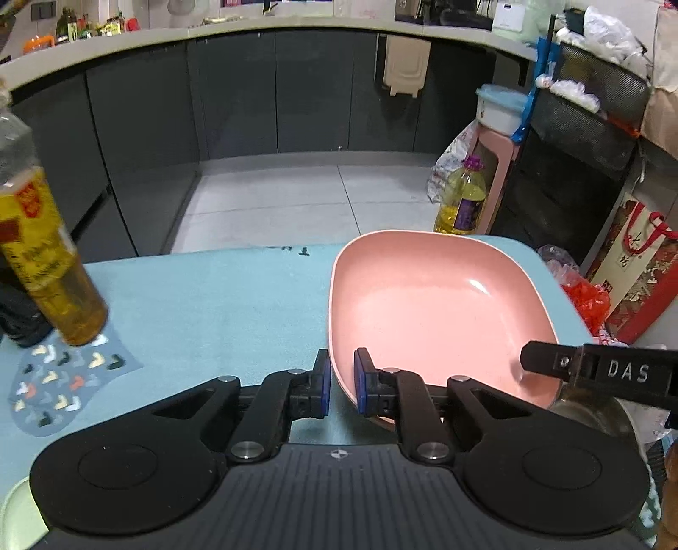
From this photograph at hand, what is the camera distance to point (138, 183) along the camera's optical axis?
0.738m

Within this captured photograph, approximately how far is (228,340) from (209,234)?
1.020 meters

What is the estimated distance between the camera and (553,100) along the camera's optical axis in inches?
21.73

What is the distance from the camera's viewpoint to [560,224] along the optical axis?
2.462ft

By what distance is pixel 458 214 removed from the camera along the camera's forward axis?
40.25 inches

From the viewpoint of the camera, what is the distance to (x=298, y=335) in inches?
8.62

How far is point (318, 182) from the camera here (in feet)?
4.573

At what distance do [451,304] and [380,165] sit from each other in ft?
4.756

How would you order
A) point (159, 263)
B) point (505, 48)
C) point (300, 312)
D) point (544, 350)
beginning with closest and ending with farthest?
point (544, 350) → point (300, 312) → point (159, 263) → point (505, 48)

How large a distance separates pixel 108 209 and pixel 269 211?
70.1cm

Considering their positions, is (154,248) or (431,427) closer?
(431,427)

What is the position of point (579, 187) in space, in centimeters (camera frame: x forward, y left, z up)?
(65.2, -65.4, 26.2)

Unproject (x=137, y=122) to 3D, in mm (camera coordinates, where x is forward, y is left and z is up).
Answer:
(673, 565, 451)

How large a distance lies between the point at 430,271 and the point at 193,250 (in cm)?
102.0

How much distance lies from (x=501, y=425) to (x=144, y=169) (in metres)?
1.006

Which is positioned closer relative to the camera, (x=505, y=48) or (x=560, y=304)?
(x=560, y=304)

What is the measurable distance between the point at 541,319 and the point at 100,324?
12.72 inches

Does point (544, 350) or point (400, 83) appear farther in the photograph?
point (400, 83)

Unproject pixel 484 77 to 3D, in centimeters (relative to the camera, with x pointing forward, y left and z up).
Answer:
(117.2, -70.0, 99.4)

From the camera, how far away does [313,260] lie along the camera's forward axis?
0.271 meters

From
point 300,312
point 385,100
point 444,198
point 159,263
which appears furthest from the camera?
point 385,100

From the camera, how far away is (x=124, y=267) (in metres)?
0.255

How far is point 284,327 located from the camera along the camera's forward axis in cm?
22.2
